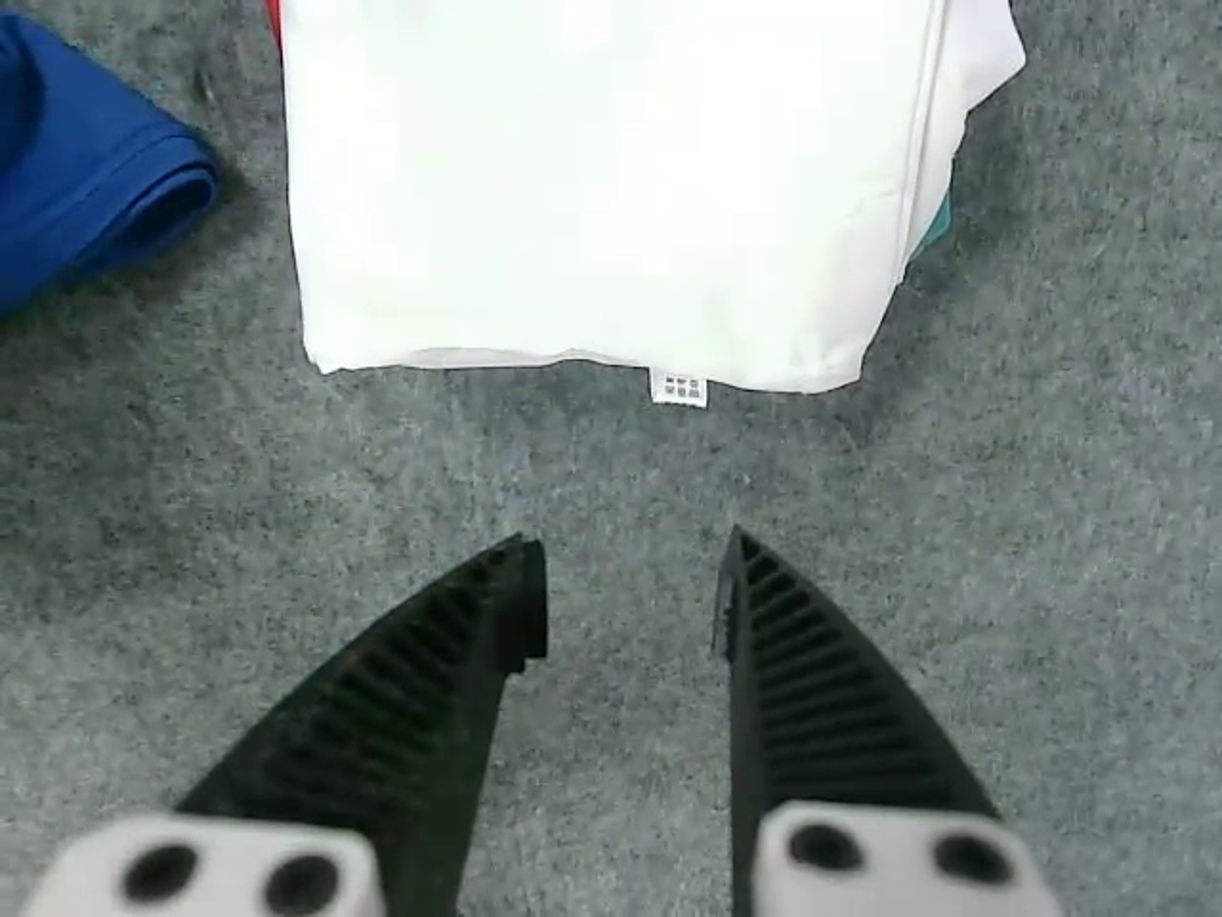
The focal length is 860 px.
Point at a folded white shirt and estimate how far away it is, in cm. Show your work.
Position in the image: (611, 191)
Opposite edges: (289, 202), (948, 202)
Apparent size = 948 - 289 = 659 px
Real size ~ 16.1 cm
Distance from the camera = focal length * real size / apparent size = 860 * 16.1 / 659 = 21.0 cm
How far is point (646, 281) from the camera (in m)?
0.21
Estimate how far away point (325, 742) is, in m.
0.09
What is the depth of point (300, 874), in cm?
7.3
